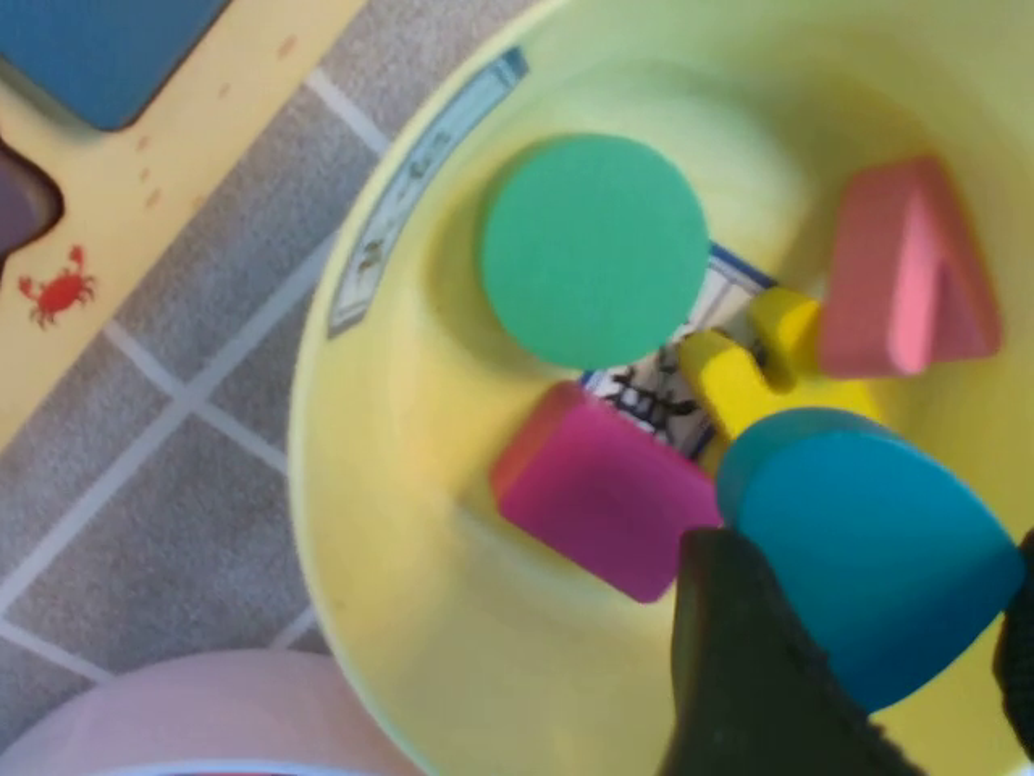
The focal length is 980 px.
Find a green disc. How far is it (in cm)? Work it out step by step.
Location: (595, 248)
Edge pixels: (593, 134), (593, 369)
Span in the image = 369 - 134 = 235 px
Actual span: about 3.3 cm
Depth = focal length * actual span / span in the image = 980 * 3.3 / 235 = 13.8 cm
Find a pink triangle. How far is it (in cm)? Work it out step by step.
Location: (905, 275)
Edge pixels: (869, 170), (916, 371)
Span in the image = sqrt((916 - 869)^2 + (371 - 170)^2) = 206 px
Actual span: about 3.2 cm
Depth = focal length * actual span / span in the image = 980 * 3.2 / 206 = 15.2 cm
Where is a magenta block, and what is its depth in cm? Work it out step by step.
Location: (605, 493)
Edge pixels: (564, 554), (647, 433)
Span in the image = sqrt((647 - 564)^2 + (554 - 433)^2) = 147 px
Actual span: about 2.3 cm
Depth = focal length * actual span / span in the image = 980 * 2.3 / 147 = 15.3 cm
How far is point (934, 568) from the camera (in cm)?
11.1
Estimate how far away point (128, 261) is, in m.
0.145
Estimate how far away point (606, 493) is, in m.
0.151
